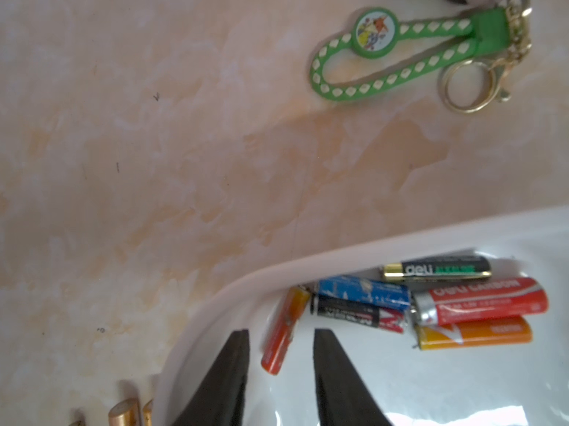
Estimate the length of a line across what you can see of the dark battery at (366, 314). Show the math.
Real span ≈ 4.3 cm
Edge pixels: (310, 302), (404, 323)
Span in pixels = sqrt((404 - 310)^2 + (323 - 302)^2) = 96 px
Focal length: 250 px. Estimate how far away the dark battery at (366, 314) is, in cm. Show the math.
Depth = focal length * real span / span in pixels = 250 * 4.3 / 96 = 11.2 cm
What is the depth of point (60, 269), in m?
0.162
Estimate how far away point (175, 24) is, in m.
0.152
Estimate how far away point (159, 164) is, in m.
0.151
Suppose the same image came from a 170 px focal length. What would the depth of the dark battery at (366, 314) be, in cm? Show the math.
Depth = focal length * real span / span in pixels = 170 * 4.3 / 96 = 7.6 cm
